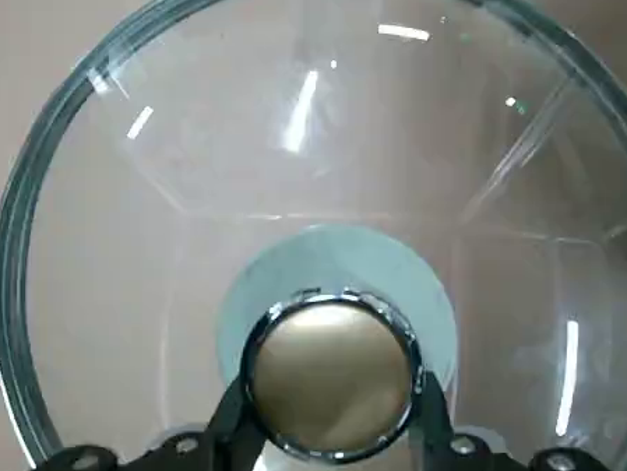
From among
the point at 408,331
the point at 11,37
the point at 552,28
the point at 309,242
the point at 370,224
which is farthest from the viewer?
the point at 11,37

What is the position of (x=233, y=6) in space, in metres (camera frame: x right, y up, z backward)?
(-0.030, 0.087, -0.206)

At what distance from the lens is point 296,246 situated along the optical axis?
15.6 cm

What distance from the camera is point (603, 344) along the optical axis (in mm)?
218

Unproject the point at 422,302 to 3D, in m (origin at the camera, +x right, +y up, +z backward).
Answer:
(0.031, -0.019, -0.150)

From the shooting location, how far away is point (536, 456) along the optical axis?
10.1 centimetres

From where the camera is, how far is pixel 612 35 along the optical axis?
38.3 centimetres

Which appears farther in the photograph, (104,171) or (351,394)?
(104,171)

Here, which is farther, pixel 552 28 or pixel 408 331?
pixel 552 28

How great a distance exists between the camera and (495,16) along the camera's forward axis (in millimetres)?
193

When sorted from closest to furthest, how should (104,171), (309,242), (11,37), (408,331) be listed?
(408,331), (309,242), (104,171), (11,37)

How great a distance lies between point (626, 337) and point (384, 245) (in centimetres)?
12.4

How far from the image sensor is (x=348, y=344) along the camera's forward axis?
13.3 cm

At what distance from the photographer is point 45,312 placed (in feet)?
0.746

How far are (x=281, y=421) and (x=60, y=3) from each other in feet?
1.321

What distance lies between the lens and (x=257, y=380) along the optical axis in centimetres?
13.5

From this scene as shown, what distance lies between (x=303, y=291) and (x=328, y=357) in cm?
1.7

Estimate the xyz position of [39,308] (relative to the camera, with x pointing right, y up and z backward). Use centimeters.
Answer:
(-10.6, -2.8, -22.2)

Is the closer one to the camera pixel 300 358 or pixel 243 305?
pixel 300 358

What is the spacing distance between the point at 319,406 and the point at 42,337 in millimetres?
137

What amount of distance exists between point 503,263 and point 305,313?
27.0 centimetres

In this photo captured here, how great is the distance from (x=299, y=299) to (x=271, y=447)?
10.7 centimetres

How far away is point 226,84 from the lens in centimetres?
24.2
